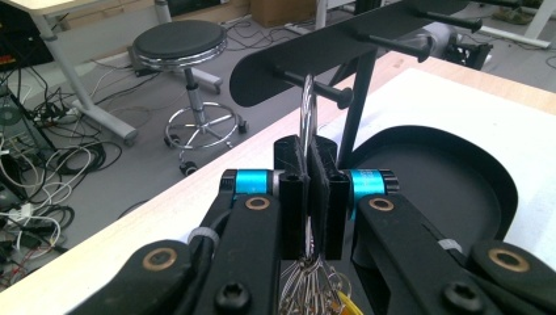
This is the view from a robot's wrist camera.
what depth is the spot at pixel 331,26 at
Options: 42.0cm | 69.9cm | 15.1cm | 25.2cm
15.1cm
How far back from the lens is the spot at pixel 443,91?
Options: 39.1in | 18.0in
18.0in
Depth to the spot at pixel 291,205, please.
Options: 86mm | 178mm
86mm
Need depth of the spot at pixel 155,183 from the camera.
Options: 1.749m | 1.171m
1.171m
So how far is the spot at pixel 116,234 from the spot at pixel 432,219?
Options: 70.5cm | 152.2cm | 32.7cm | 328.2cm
32.7cm
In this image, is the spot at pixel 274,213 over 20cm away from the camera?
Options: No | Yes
No
